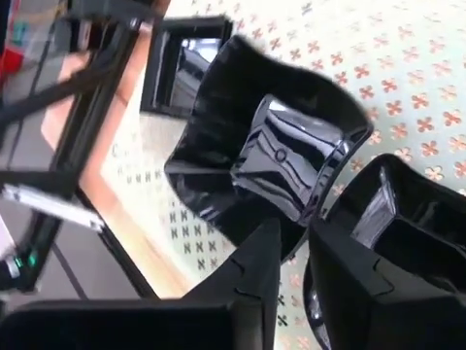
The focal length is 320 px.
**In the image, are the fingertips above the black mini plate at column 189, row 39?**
No.

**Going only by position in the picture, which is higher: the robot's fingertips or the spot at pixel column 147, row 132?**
The spot at pixel column 147, row 132 is higher in the picture.

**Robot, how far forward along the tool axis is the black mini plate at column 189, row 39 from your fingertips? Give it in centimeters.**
Roughly 12.0 centimeters ahead of the tips.

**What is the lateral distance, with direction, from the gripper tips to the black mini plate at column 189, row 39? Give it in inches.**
Something like 2.4 inches left.

